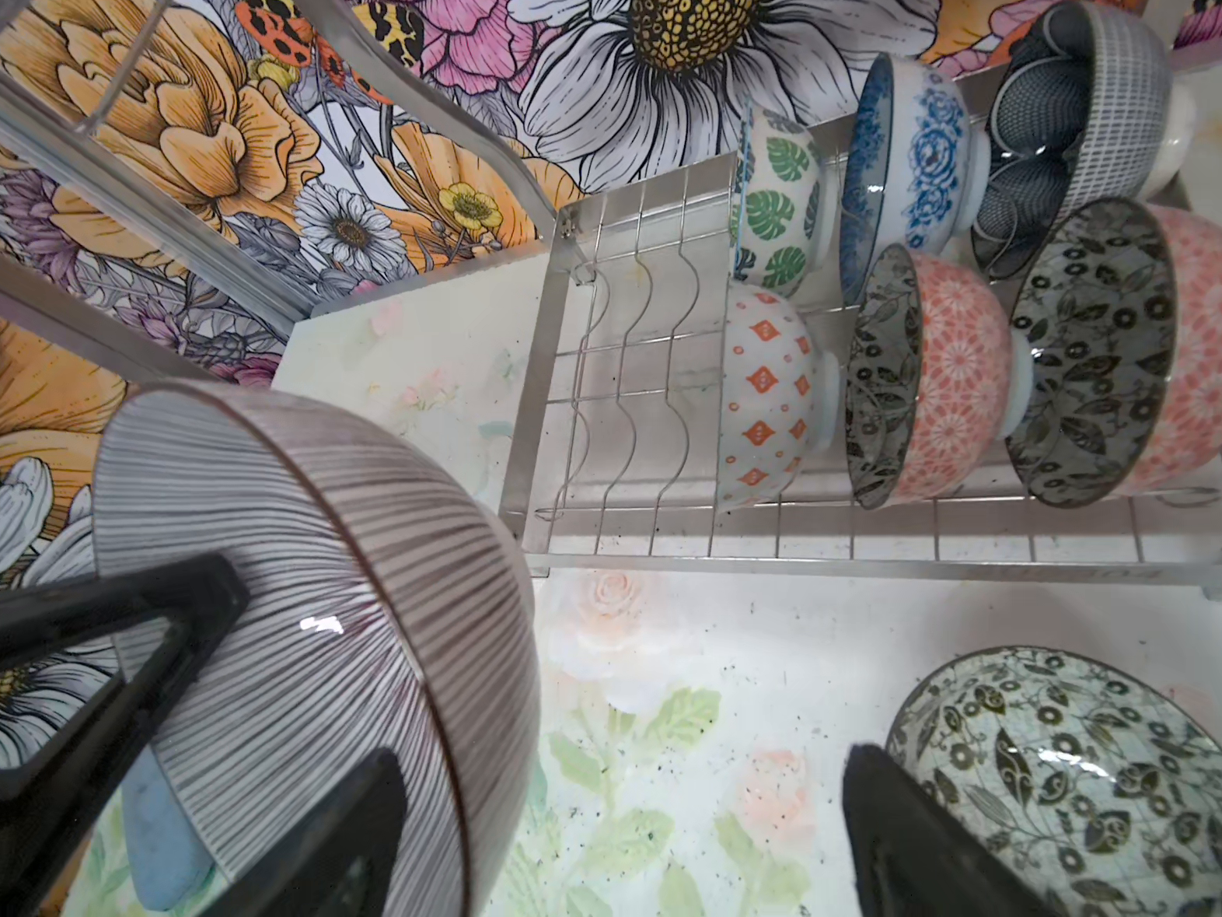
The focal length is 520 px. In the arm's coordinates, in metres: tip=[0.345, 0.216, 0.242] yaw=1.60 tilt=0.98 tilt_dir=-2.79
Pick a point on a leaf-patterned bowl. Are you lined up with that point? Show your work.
Leaf-patterned bowl: pixel (1070, 766)
Going straight down, the gripper lands at: (800, 749)
Gap right in the picture ≈ 0.117 m
Gap up in the picture ≈ -0.005 m
Picture right, in the arm's axes = (cos(yaw), sin(yaw)) = (cos(1.60), sin(1.60)) = (-0.029, 1.000)
Picture up, in the arm's axes = (-sin(yaw), cos(yaw)) = (-1.000, -0.029)
Move = gap right · picture right + gap up · picture up = 0.117 · (-0.029, 1.000) + (-0.005) · (-1.000, -0.029) = (0.002, 0.117) m
New position = tip + move = (0.345, 0.216) + (0.002, 0.117) = (0.347, 0.333) m
Distance to move = √(0.002² + 0.117²) = 0.117 m
Lined up (within 0.02 m)? 0.117 ≥ 0.02, so no
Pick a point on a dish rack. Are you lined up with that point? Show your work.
Dish rack: pixel (609, 484)
Going straight down, the gripper lands at: (800, 749)
Gap right in the picture ≈ -0.116 m
Gap up in the picture ≈ 0.171 m
Picture right, in the arm's axes = (cos(yaw), sin(yaw)) = (cos(1.60), sin(1.60)) = (-0.029, 1.000)
Picture up, in the arm's axes = (-sin(yaw), cos(yaw)) = (-1.000, -0.029)
Move = gap right · picture right + gap up · picture up = -0.116 · (-0.029, 1.000) + 0.171 · (-1.000, -0.029) = (-0.168, -0.121) m
New position = tip + move = (0.345, 0.216) + (-0.168, -0.121) = (0.177, 0.095) m
Distance to move = √((-0.168)² + (-0.121)²) = 0.207 m
Lined up (within 0.02 m)? 0.207 ≥ 0.02, so no
